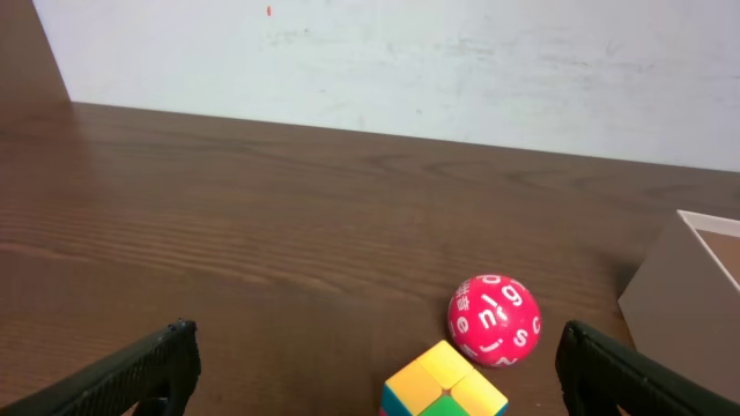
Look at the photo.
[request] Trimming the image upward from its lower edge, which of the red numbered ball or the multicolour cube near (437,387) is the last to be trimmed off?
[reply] the red numbered ball
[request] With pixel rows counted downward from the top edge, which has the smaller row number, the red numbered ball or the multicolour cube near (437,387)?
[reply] the red numbered ball
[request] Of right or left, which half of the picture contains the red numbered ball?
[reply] right
